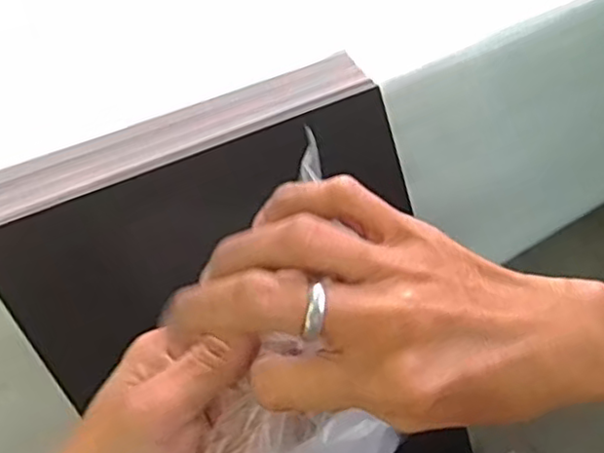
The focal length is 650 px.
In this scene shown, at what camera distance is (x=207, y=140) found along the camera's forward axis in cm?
41.3

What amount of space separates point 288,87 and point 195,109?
0.202 ft

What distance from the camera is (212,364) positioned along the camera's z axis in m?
0.246

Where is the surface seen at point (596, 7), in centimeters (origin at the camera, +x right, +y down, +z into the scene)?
(25.4, -19.0, 52.2)

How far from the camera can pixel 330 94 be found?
0.434m

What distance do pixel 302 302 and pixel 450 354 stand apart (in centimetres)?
5.0

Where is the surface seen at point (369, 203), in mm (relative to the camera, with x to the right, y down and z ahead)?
(24, -8, 221)

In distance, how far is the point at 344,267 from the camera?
20.0 cm

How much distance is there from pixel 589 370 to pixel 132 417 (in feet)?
0.530

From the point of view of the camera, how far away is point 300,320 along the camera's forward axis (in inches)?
7.58

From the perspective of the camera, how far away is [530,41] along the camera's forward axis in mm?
518

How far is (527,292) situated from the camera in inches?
8.96

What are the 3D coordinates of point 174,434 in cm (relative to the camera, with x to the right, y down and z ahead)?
(-4.2, 7.3, 23.9)

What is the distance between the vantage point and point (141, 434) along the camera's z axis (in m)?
0.233

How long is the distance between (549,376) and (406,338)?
2.39 inches

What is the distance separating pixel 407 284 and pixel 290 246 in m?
0.040

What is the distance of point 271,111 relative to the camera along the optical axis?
42.5cm
